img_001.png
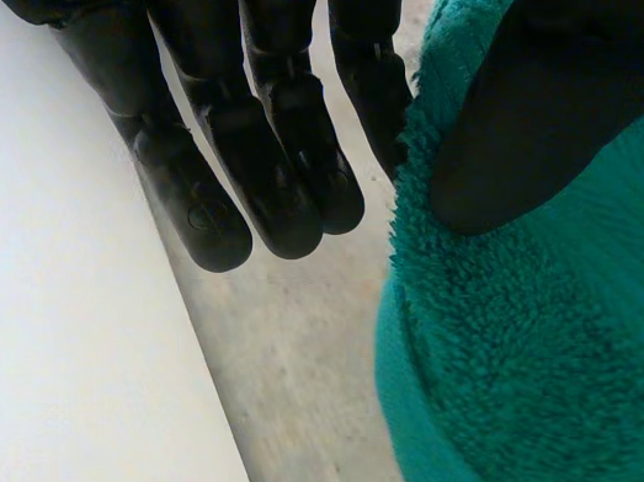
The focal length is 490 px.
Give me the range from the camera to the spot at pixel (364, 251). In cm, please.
Roughly 65.2 cm from the viewpoint.
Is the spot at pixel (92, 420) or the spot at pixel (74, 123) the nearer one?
That's the spot at pixel (92, 420).
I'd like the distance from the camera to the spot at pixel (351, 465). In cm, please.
55.8 cm or so.
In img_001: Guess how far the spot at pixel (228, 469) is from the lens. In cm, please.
The camera is 59.7 cm from the spot at pixel (228, 469).
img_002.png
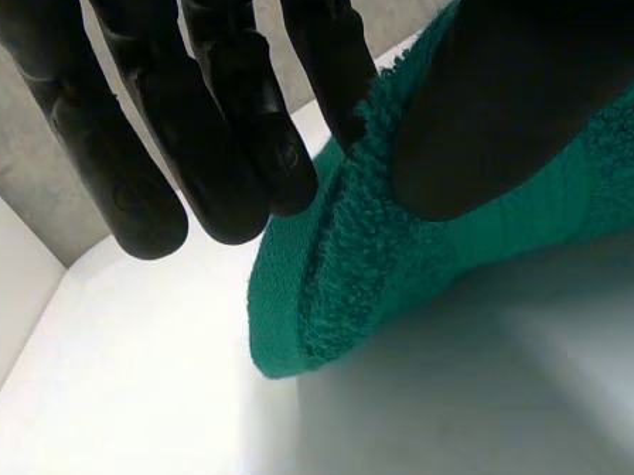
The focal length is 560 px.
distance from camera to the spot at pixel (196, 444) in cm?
Estimated at 23.1 cm.
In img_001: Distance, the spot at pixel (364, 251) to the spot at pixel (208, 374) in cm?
approx 28.1 cm
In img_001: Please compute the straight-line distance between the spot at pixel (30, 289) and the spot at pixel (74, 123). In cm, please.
Best guess: 37.4 cm.
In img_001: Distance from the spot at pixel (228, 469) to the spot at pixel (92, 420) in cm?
About 18.2 cm.
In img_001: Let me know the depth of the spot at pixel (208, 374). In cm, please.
Roughly 68.5 cm from the viewpoint.
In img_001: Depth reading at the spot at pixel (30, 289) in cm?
About 55.1 cm.
